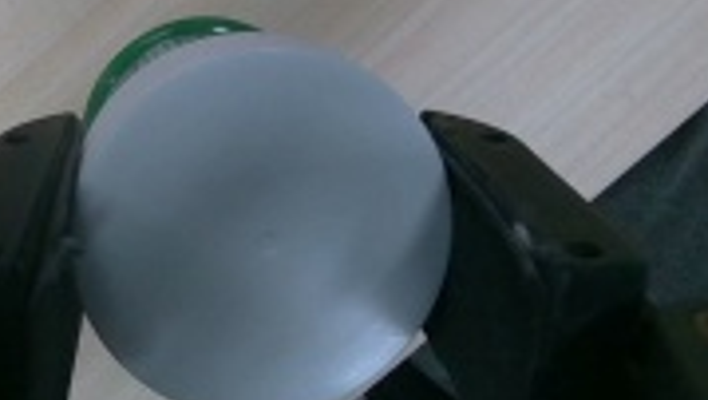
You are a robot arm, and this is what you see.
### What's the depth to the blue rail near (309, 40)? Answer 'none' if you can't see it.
none

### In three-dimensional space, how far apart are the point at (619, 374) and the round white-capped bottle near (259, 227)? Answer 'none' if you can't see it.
3.5 cm

